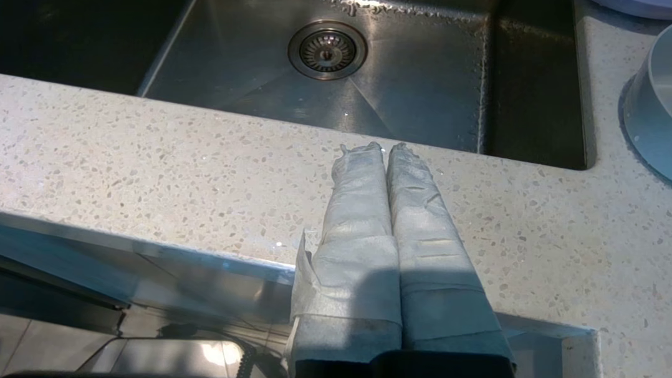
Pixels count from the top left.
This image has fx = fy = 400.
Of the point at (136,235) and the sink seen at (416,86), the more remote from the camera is the sink seen at (416,86).
